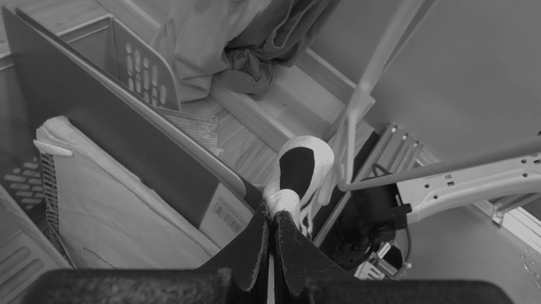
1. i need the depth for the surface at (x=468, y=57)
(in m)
0.609 m.
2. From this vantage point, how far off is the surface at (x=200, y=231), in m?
0.260 m.
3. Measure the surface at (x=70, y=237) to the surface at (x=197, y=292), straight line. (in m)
0.403 m.
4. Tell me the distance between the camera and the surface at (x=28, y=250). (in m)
0.426 m.
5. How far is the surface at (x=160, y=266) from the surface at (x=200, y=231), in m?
0.089 m.
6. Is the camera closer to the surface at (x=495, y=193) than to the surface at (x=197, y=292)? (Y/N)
N.
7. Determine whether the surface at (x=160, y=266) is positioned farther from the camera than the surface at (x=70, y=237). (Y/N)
N.
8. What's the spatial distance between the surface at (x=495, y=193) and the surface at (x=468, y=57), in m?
0.298 m.
